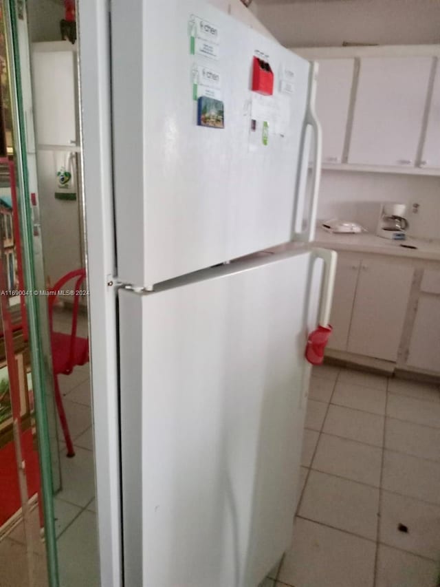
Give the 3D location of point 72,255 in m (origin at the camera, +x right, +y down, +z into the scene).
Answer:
(-0.26, -0.07, 0.75)

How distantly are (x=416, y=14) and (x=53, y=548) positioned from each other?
357 cm

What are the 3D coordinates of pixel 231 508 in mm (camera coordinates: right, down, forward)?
(30, 568, 1120)

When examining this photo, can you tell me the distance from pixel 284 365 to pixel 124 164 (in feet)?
2.42

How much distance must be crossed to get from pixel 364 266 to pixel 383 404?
892 millimetres

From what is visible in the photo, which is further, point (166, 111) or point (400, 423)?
point (400, 423)

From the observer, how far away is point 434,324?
2771mm

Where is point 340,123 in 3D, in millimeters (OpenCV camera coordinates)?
(832, -1172, 2930)

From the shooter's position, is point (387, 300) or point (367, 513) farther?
point (387, 300)

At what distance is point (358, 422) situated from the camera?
2455 millimetres

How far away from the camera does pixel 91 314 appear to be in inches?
27.8

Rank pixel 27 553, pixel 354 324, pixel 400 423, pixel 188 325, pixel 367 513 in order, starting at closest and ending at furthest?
pixel 188 325, pixel 27 553, pixel 367 513, pixel 400 423, pixel 354 324

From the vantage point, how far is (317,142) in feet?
3.67

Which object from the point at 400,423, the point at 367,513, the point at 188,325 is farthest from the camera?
the point at 400,423

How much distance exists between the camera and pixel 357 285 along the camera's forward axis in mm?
2869

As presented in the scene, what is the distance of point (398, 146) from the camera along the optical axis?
2.84 m

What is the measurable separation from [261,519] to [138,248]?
39.6 inches

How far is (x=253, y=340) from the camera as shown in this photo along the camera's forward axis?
3.35ft

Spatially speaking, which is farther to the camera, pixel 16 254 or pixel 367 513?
pixel 367 513

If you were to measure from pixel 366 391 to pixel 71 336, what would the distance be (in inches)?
96.7

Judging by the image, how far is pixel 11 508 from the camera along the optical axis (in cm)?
156

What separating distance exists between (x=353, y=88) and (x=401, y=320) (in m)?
1.59

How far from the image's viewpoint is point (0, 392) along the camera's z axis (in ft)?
4.74
